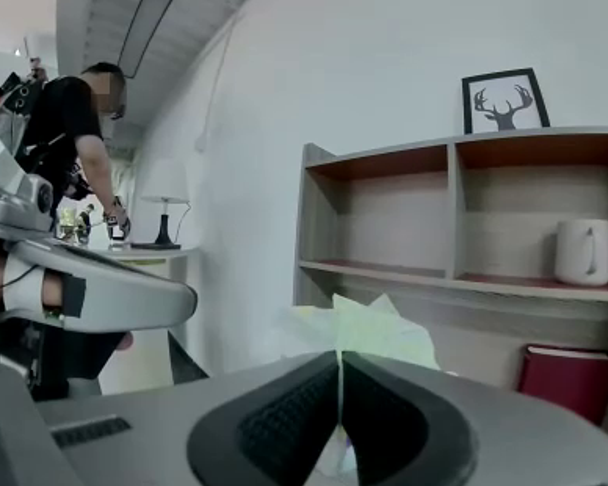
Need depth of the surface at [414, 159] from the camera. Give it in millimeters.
376 mm.
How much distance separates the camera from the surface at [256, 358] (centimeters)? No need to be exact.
83 cm.
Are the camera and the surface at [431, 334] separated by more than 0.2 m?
Yep.
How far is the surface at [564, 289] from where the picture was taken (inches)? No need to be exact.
7 in.
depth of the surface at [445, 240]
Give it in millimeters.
406 mm.
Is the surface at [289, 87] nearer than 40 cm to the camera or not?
Nope.
